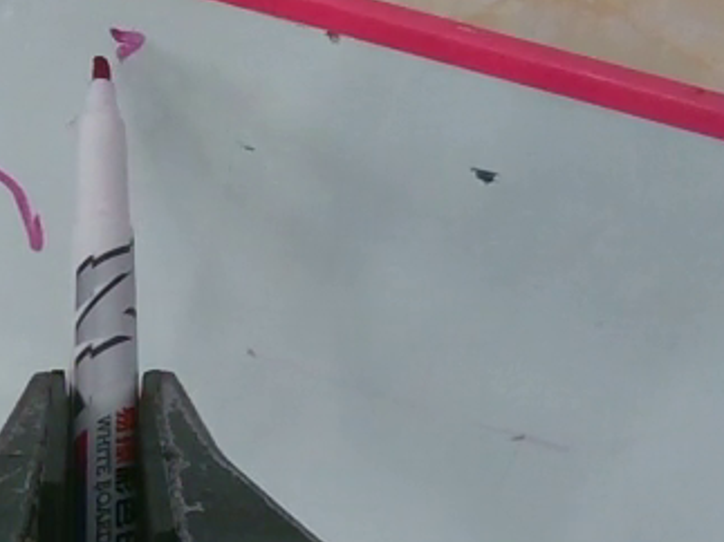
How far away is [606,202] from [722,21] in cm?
26.8

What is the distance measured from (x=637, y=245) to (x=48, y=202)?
0.12 meters

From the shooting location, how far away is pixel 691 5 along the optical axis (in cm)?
42.3

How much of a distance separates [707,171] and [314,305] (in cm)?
7.9

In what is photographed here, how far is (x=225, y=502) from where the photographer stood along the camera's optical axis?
0.09 metres

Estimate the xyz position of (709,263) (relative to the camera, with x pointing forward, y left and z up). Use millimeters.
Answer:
(195, -61, 2)

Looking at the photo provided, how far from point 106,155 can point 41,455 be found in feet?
0.21

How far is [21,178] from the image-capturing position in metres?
0.20

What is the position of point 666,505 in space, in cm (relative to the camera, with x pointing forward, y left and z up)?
(23.7, -6.6, -5.2)

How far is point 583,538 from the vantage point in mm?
247

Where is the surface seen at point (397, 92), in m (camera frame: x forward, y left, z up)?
(0.180, -0.005, 0.032)

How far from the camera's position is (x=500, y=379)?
0.719 feet

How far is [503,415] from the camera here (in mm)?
226

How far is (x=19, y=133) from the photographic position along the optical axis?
193 millimetres

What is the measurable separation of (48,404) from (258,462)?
0.13 m

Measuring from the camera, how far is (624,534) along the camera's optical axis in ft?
0.80

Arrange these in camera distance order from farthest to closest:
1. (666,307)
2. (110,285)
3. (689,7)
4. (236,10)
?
(689,7), (666,307), (236,10), (110,285)

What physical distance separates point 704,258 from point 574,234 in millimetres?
23

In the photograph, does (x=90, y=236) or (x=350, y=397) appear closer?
(x=90, y=236)

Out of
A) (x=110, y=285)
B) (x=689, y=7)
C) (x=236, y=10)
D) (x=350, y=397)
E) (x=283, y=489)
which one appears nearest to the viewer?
(x=110, y=285)

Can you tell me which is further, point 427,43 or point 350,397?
point 350,397

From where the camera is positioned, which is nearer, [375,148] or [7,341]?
[375,148]

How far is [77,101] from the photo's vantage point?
187 millimetres
